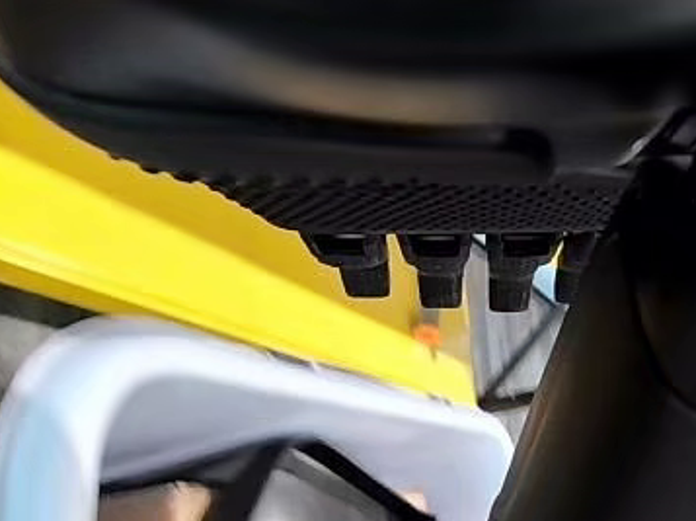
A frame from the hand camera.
1. Say which is more distant from the camera: the spot at pixel [414, 57] or the spot at pixel [275, 471].
the spot at pixel [275, 471]
2. The spot at pixel [552, 387] — depth? (Unit: m)
0.064 m
3. distance camera the spot at pixel [16, 463]
(Unit: m)
0.221 m
4. Looking at this photo, would you say the spot at pixel [151, 488] is nearer to the camera than the spot at pixel [377, 194]? Yes or no?
no
5. Work out how far the spot at pixel [351, 172] is from the camera's viewpoint. (Unit: m)
0.068 m
6. Judging from the image, how far is the spot at pixel [414, 57] from the spot at pixel [275, 471]? (Unit: m)
0.332 m
7. What's the length of the vector from the spot at pixel [16, 463] to the spot at pixel [377, 194]? (Unit: m)
0.196 m
